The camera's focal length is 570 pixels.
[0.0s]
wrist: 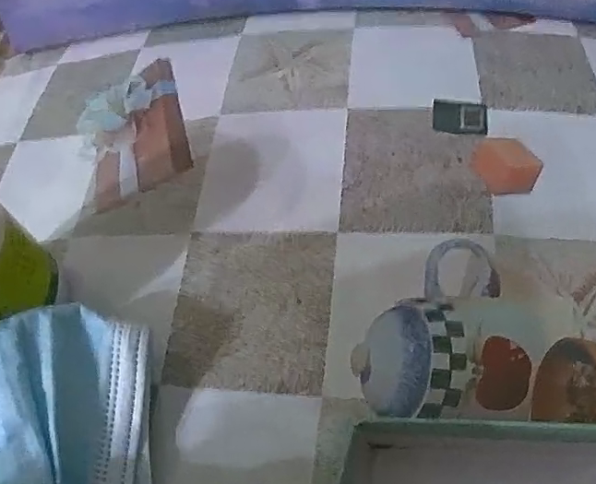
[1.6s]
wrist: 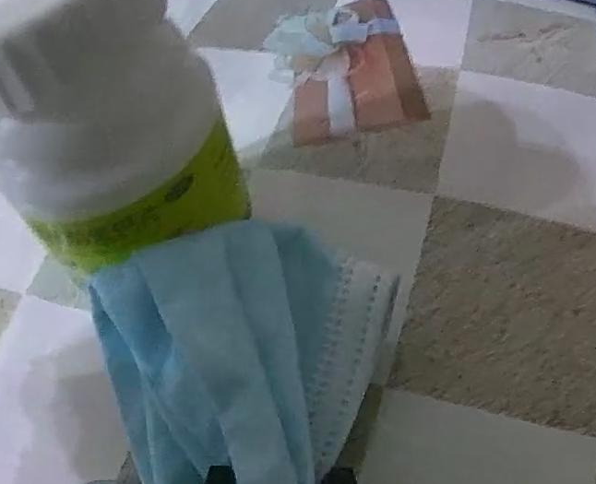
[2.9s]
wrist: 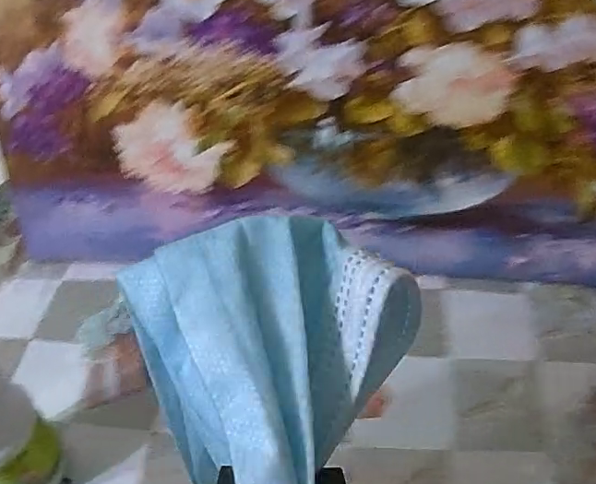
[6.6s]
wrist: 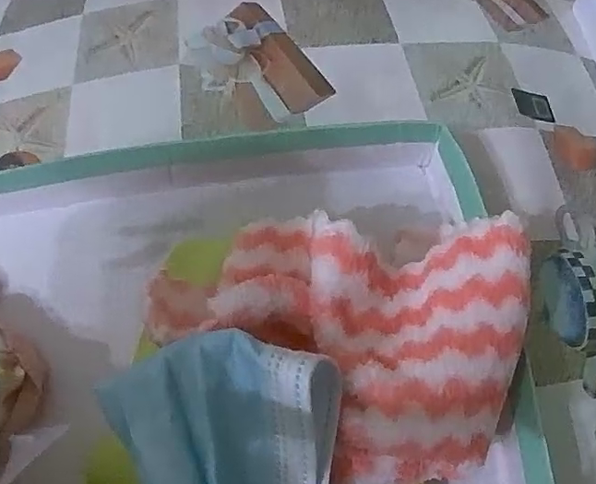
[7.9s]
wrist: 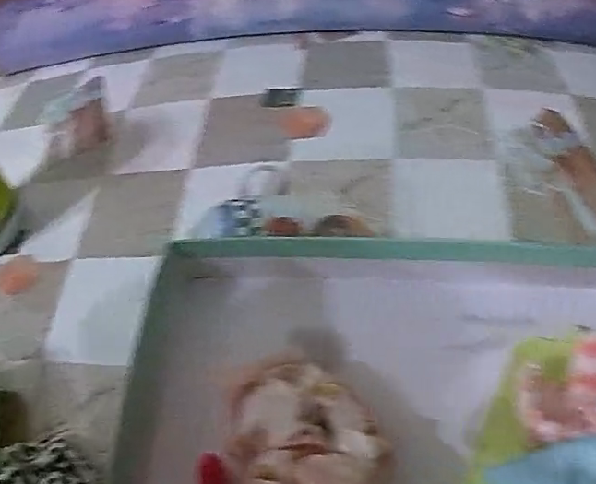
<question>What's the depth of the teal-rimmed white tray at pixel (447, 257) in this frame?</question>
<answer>26 centimeters.</answer>
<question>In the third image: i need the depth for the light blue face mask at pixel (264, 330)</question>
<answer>11 centimeters.</answer>
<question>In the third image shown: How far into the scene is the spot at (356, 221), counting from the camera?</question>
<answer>41 centimeters.</answer>
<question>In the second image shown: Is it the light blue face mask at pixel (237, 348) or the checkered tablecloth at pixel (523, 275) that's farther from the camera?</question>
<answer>The checkered tablecloth.</answer>
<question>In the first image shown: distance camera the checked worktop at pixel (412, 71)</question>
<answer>26 centimeters.</answer>
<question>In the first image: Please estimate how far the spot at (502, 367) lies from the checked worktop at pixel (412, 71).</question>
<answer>15 centimeters.</answer>
